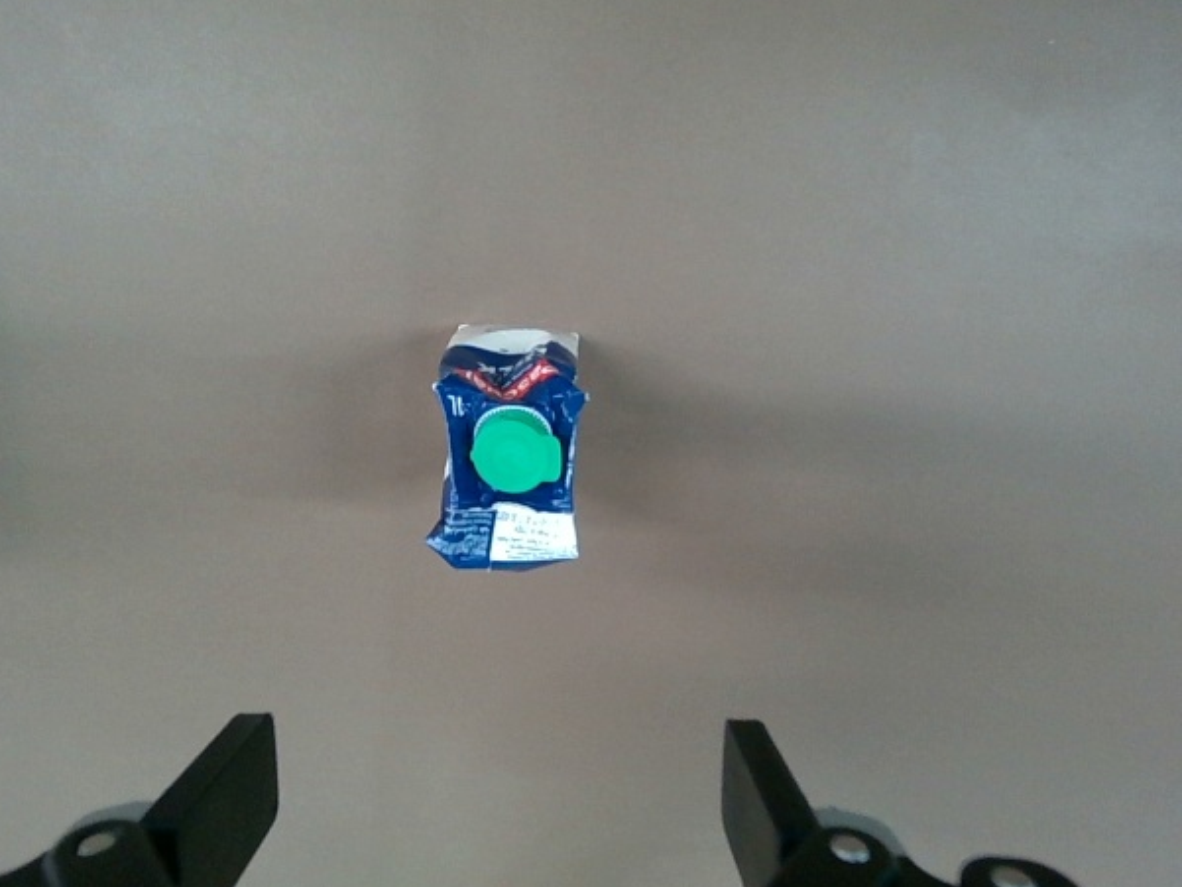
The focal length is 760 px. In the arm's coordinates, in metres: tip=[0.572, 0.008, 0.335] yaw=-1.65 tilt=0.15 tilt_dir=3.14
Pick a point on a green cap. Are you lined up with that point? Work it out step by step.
Green cap: at (516, 453)
Going straight down, the gripper lands at: (522, 518)
Gap right in the picture ≈ -0.002 m
Gap up in the picture ≈ 0.027 m
Picture right, in the arm's axes = (cos(yaw), sin(yaw)) = (cos(-1.65), sin(-1.65)) = (-0.079, -0.997)
Picture up, in the arm's axes = (-sin(yaw), cos(yaw)) = (0.997, -0.079)
Move = gap right × picture right + gap up × picture up = -0.002 × (-0.079, -0.997) + 0.027 × (0.997, -0.079) = (0.027, 0.000) m
Target = tip + move = (0.572, 0.008) + (0.027, 0.000) = (0.599, 0.008) m
Distance to move = √(0.027² + 0.000²) = 0.027 m
Lined up (within 0.02 m)? 0.027 ≥ 0.02, so no
